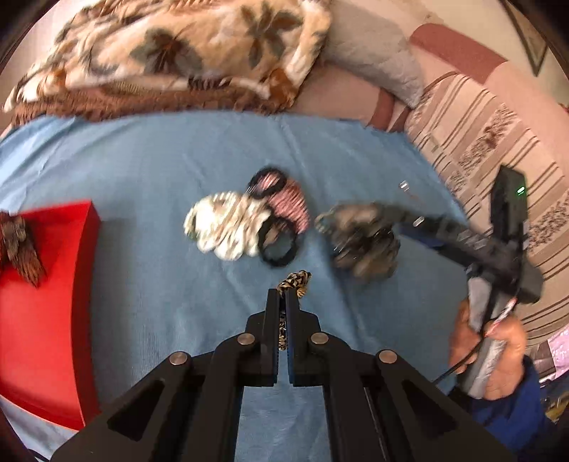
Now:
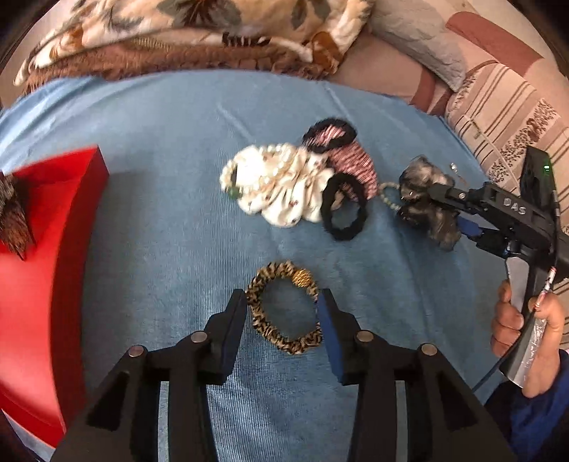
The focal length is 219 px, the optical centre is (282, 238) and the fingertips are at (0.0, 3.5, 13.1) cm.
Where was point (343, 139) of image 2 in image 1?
[275, 187]
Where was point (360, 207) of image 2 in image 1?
[292, 239]
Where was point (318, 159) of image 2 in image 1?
[256, 204]
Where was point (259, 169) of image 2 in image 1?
[211, 217]
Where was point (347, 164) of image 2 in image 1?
[280, 206]
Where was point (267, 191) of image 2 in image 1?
[217, 234]
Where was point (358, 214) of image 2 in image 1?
[291, 246]
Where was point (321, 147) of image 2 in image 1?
[258, 195]
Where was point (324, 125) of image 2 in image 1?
[263, 174]
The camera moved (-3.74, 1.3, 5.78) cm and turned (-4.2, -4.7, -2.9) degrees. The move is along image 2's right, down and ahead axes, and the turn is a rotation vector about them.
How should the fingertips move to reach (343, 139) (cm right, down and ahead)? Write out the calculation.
Same point in image 1: (275, 187)
Lens distortion: too large to triangulate
Depth by eye ≈ 16.8 cm
Right of the camera ≈ 5.2 cm
Down from the camera ≈ -8.4 cm
Offset = (right, down, depth) - fingertips = (5.2, -8.4, 16.8) - (0.0, 3.5, 13.1) = (5.2, -11.9, 3.7) cm
Between the fingers? no
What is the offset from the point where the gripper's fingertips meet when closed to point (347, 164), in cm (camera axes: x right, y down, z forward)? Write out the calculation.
Same point in image 1: (280, 206)
Lens distortion: too large to triangulate
Depth by eye ≈ 18.0 cm
Right of the camera ≈ 5.7 cm
Down from the camera ≈ -6.5 cm
Offset = (right, down, depth) - fingertips = (5.7, -6.5, 18.0) - (0.0, 3.5, 13.1) = (5.7, -10.0, 4.9) cm
Between the fingers? no
